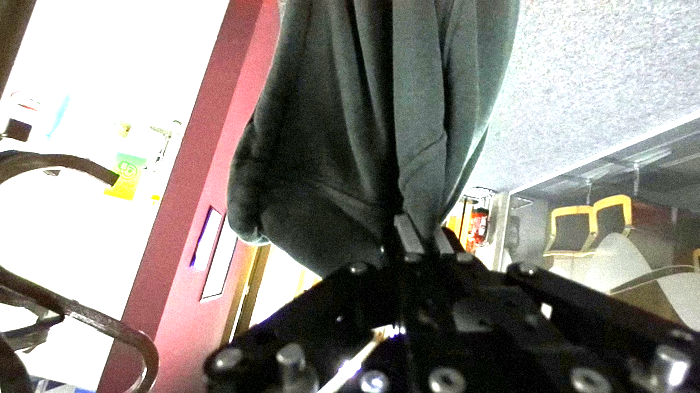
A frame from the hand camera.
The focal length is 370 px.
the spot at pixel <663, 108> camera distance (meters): 2.42
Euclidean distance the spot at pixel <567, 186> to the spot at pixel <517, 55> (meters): 1.85
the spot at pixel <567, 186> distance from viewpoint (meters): 3.55
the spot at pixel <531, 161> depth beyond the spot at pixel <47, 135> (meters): 1.73
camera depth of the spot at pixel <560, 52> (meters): 2.15
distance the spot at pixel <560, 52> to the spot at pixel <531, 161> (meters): 1.67
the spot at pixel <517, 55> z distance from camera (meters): 2.25
